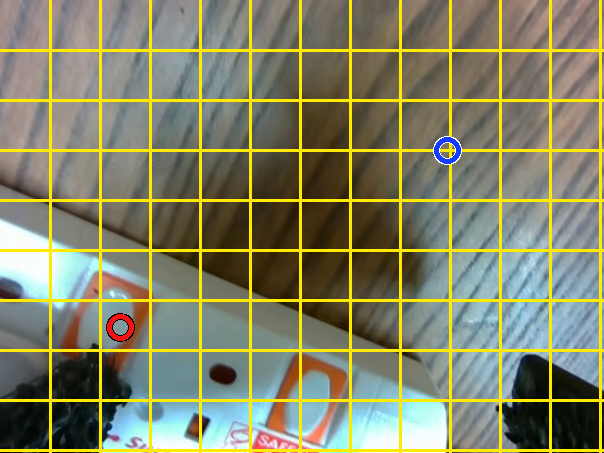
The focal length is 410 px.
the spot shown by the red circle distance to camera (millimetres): 102
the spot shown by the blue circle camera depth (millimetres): 112
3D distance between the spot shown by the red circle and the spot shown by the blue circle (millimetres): 98
